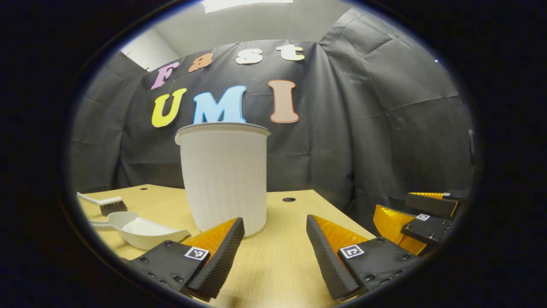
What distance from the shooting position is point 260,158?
313mm

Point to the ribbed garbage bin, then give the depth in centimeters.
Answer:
(224, 179), 25.4 centimeters

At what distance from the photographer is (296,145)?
33.22 inches

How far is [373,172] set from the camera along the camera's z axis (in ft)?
1.887

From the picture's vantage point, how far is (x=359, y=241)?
0.071 m

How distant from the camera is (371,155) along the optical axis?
59.2cm

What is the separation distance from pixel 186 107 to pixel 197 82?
0.911 feet

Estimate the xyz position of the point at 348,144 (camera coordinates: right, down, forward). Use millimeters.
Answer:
(472, -88, 760)

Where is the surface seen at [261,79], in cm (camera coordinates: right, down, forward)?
(-8.3, -64.7, 85.6)

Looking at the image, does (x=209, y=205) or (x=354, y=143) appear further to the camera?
(x=354, y=143)

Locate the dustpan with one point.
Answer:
(139, 230)

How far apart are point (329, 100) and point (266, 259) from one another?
100.6cm

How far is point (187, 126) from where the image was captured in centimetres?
23.4

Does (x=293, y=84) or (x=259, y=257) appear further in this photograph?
(x=293, y=84)

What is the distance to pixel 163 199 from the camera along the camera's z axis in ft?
1.698

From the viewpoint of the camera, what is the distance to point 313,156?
84.1cm

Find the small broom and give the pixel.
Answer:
[104, 203]

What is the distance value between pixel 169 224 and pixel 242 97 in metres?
0.905

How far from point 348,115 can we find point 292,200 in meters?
0.681
